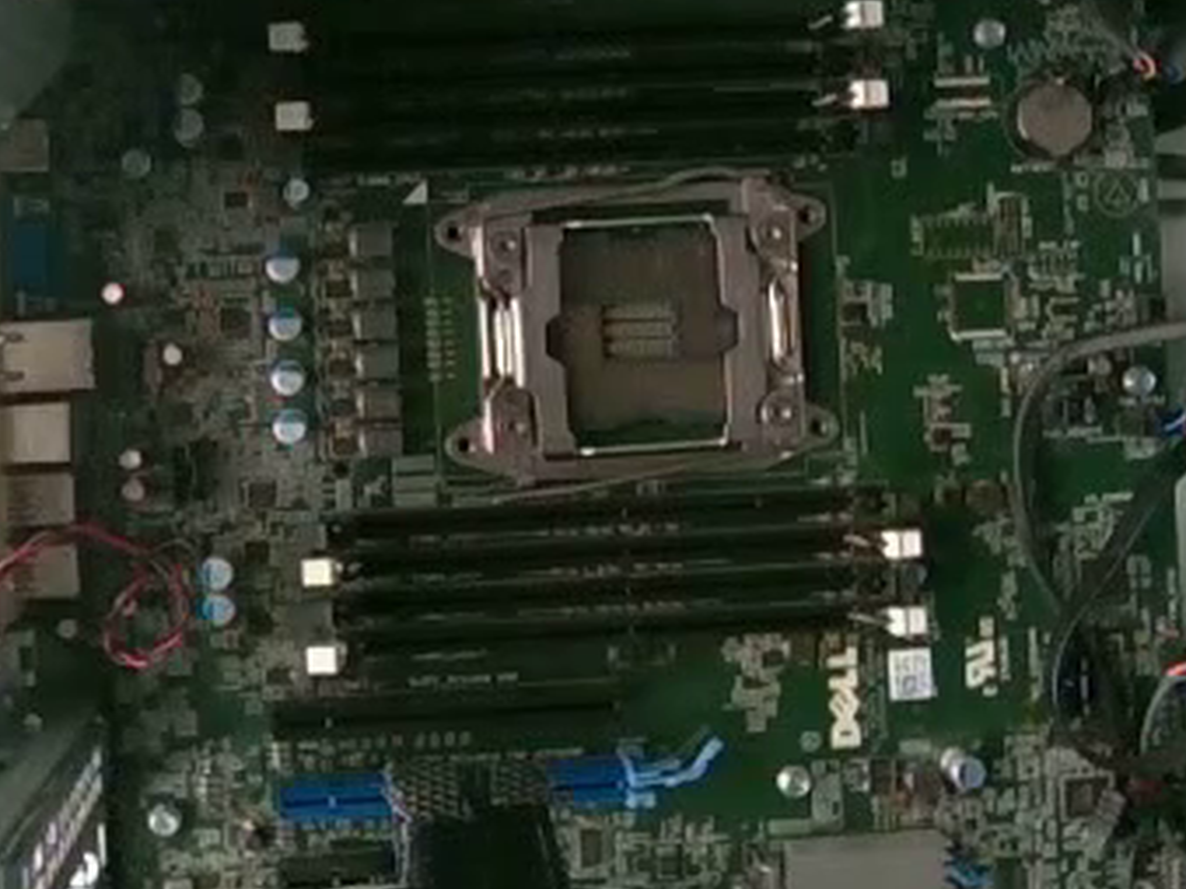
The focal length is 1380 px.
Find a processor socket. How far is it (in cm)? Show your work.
Location: (641, 302)
Edges: (480, 340), (798, 318)
Apparent size = sqrt((798 - 480)^2 + (340 - 318)^2) = 319 px
Actual size ≈ 8.3 cm
Distance from the camera = focal length * actual size / apparent size = 1380 * 8.3 / 319 = 35.9 cm
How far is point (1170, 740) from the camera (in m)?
0.360
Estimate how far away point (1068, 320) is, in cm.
36.6
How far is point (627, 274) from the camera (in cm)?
36.1
